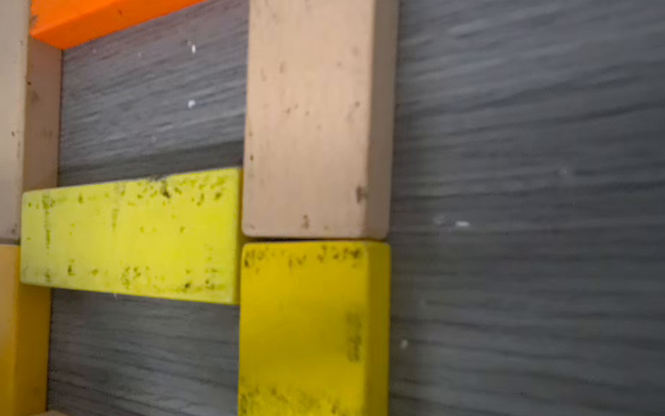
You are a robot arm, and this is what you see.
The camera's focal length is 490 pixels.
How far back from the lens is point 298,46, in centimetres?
10.6

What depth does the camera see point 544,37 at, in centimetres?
10.0

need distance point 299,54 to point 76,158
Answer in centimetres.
9.6

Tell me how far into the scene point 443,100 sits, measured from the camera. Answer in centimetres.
10.6

